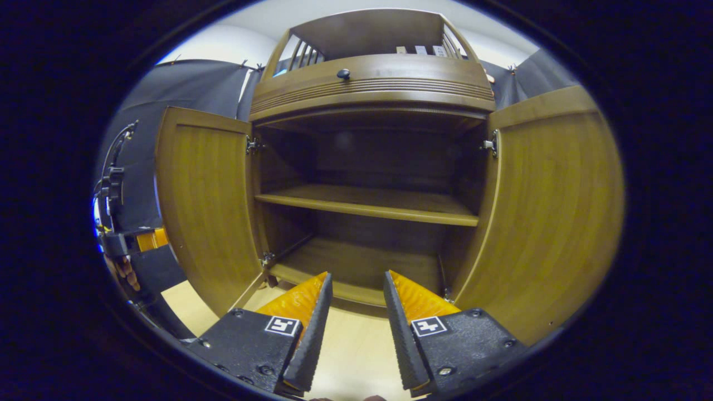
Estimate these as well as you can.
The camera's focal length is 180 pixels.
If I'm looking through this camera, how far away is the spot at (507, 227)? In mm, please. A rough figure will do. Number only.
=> 190
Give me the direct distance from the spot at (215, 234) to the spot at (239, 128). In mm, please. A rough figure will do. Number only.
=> 291
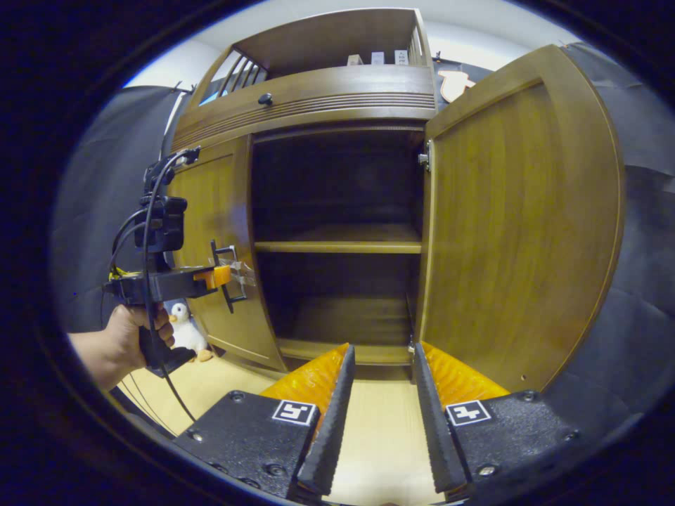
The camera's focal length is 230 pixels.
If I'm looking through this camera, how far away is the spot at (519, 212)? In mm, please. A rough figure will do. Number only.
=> 110
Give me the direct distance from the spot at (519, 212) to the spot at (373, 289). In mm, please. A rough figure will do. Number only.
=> 649
